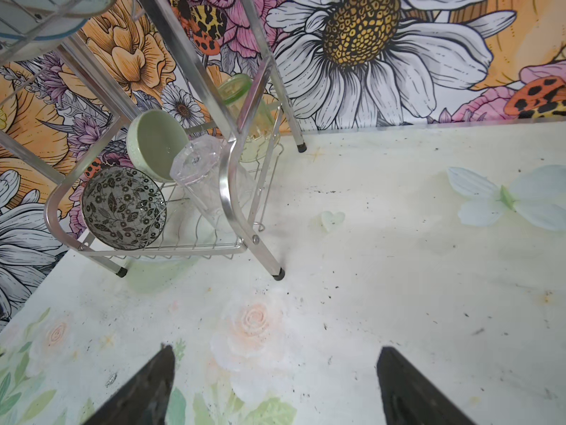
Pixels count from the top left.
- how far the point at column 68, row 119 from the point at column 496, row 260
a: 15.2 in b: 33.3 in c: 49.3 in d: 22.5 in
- b
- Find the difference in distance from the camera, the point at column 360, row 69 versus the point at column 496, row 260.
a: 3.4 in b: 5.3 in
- b
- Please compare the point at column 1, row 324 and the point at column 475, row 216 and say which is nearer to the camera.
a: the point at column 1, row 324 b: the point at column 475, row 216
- b
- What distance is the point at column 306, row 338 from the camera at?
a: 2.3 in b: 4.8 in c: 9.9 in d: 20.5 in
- c
